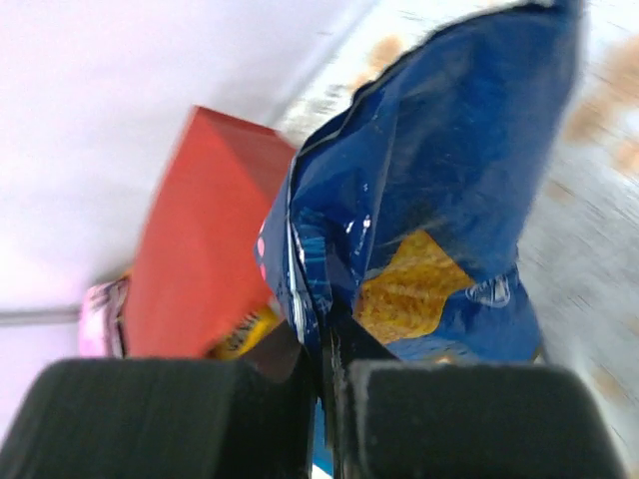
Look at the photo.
The surface at (x=371, y=121) has a depth from the camera of 0.109 m.
Looking at the surface at (x=275, y=29) and the surface at (x=308, y=229), what sits nearer the lens is the surface at (x=308, y=229).
Between the surface at (x=410, y=213) and the surface at (x=158, y=25), the lens is nearest to the surface at (x=410, y=213).
The nearer to the camera, of the surface at (x=19, y=240) and the surface at (x=84, y=133), is the surface at (x=84, y=133).
In the real scene, the surface at (x=158, y=25) and the surface at (x=371, y=121) are separated by 0.382 m, point to point.
A string stretched from the surface at (x=84, y=133) to the surface at (x=308, y=229) would measure 0.491 m.
Straight-line distance, the surface at (x=410, y=213) to the surface at (x=275, y=29): 0.377 m.
